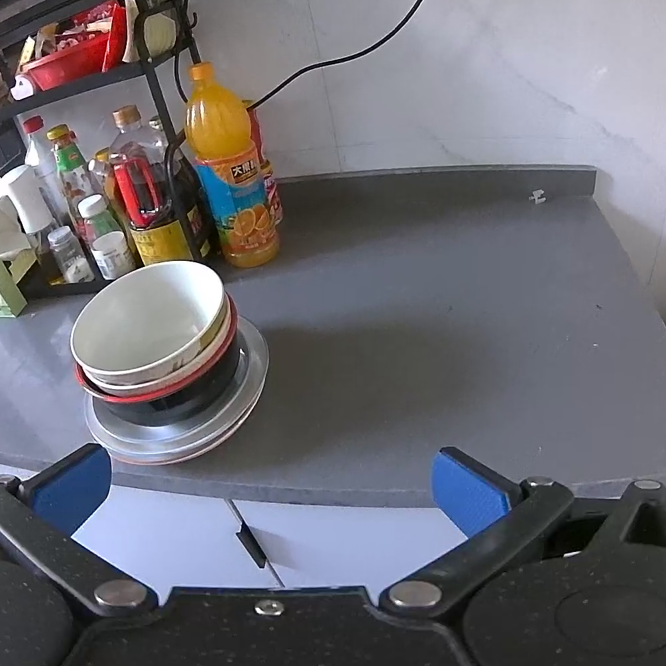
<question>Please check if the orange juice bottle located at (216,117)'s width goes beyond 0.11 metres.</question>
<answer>No</answer>
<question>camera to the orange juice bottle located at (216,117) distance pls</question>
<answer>0.556 metres</answer>
